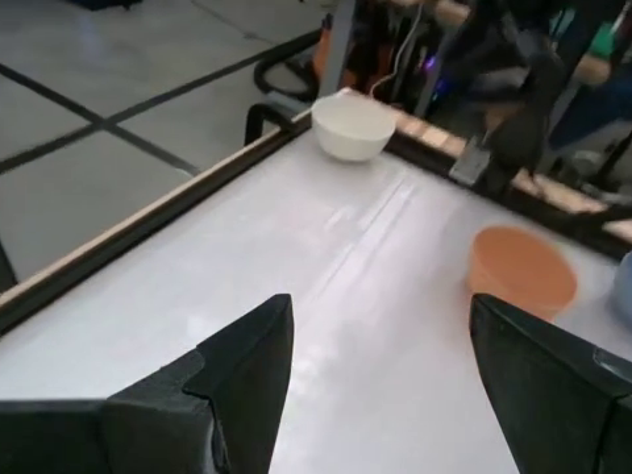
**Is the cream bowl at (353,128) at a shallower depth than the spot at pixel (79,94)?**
Yep

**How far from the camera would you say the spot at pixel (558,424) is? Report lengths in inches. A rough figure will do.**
3 in

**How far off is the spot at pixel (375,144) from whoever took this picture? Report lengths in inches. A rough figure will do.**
30 in

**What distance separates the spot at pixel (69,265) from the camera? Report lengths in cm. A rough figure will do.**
50 cm

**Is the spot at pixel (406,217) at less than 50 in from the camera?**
Yep

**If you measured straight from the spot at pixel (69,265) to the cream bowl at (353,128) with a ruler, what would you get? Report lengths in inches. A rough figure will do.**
21 in

